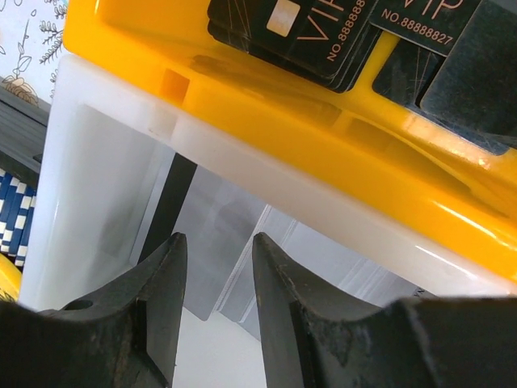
Identify whether the yellow bin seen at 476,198 is left or right of the gripper in the image. Right, that's it.
What's the horizontal offset of the thin credit card seen at 428,22 from the tool tip in this view? No need to be exact. It comes to 7 centimeters to the right.
Teleop check — nudging the hand 2 centimeters forward, would it still be short of the thin credit card seen at 428,22? True or false? true
